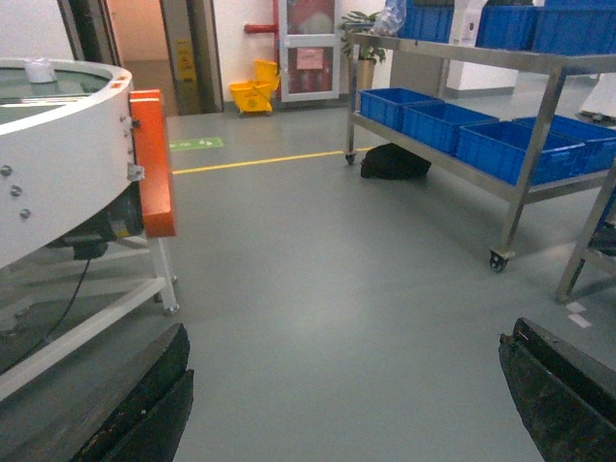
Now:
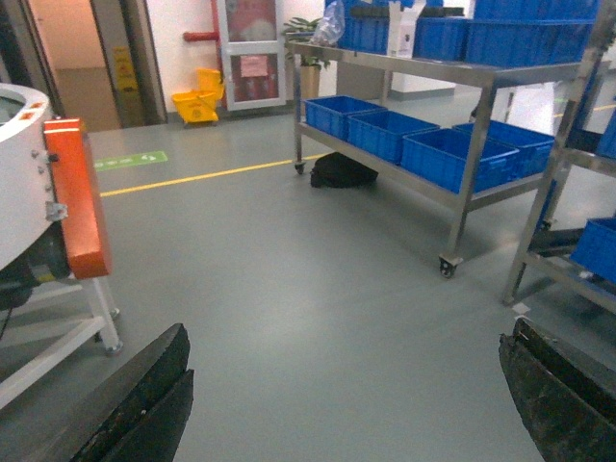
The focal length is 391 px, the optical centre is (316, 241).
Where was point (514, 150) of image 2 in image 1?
[579, 144]
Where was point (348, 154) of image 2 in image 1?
[402, 144]
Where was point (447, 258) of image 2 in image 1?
[498, 251]
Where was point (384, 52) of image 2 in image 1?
[446, 41]
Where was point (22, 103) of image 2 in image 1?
[107, 78]
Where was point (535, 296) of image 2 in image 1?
[592, 297]
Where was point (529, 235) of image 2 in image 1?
[590, 232]
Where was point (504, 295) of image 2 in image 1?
[558, 293]
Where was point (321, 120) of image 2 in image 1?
[376, 111]
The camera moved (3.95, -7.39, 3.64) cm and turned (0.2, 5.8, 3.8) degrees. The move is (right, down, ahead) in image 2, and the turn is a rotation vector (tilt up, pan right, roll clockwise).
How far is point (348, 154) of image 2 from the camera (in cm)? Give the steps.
Match in image 1: (402, 144)
Lens distortion: small
Corrected for the turn = (402, 144) rotated by (-0.2, -5.8, -3.8) degrees = (355, 143)
Disparity in y = 143 - 154 = -11 px
Pixels from centre = 143 - 241 = -98 px
Depth = (focal length · move down - pixels from centre · move ahead) / disparity = (391 · (-7.39) - (-98) · 3.64) / (-11) = (-2889.49 - (-356.72)) / (-11) = -2532.77 / (-11) = 230.3 cm
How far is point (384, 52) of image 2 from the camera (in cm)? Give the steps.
Match in image 1: (446, 41)
Lens distortion: small
Corrected for the turn = (446, 41) rotated by (-0.2, -5.8, -3.8) degrees = (390, 41)
Disparity in y = 41 - 52 = -11 px
Pixels from centre = 41 - 241 = -200 px
Depth = (focal length · move down - pixels from centre · move ahead) / disparity = (391 · (-7.39) - (-200) · 3.64) / (-11) = (-2889.49 - (-728)) / (-11) = -2161.49 / (-11) = 196.5 cm
